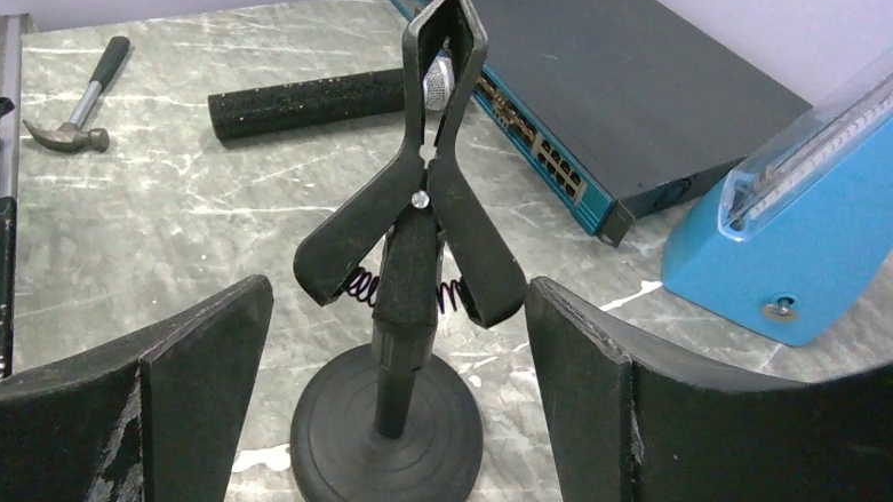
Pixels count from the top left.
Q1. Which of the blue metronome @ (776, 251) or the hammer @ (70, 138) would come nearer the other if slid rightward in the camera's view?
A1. the hammer

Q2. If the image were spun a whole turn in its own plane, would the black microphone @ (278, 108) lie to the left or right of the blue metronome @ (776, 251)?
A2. left

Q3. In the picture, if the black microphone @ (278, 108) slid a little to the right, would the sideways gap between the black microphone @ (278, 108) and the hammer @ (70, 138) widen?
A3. yes

